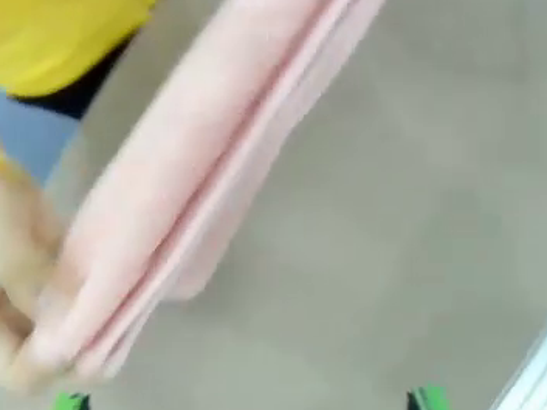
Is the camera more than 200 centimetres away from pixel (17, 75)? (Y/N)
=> N.
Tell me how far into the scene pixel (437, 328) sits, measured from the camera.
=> Roughly 59.5 centimetres.
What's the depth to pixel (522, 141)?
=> Roughly 60.1 centimetres.
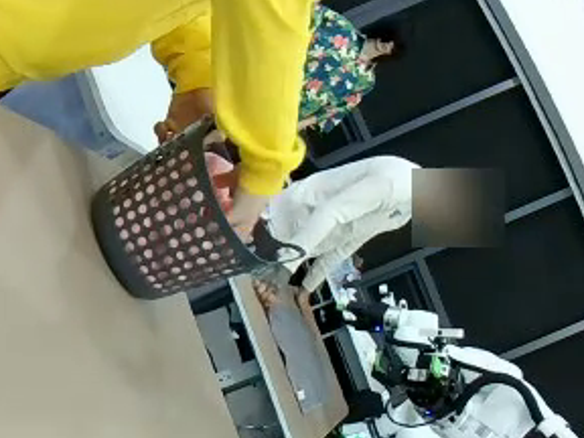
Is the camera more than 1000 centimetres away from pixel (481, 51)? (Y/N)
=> N.
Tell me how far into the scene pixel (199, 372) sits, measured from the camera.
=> Roughly 120.6 centimetres.
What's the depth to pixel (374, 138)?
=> Roughly 524.9 centimetres.
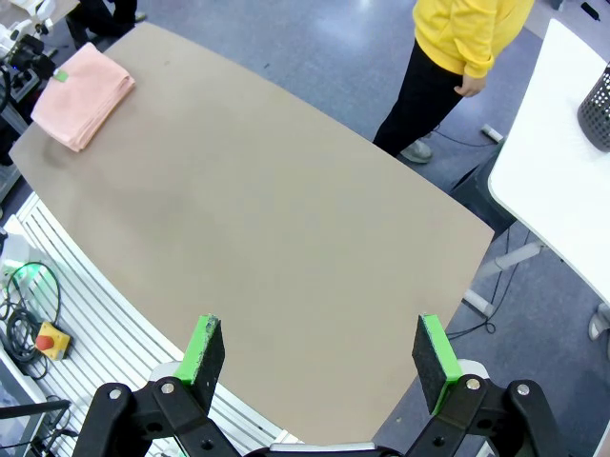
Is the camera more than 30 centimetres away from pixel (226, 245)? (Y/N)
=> Y.
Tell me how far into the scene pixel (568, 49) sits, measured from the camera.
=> Roughly 97.2 centimetres.
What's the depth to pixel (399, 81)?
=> Roughly 192.9 centimetres.
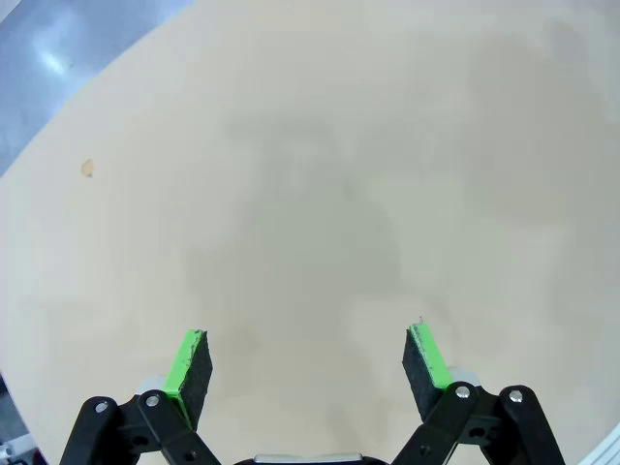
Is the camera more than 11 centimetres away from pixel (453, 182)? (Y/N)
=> Y.
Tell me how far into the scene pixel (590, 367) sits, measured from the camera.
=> Roughly 22.0 centimetres.
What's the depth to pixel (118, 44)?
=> Roughly 135.7 centimetres.
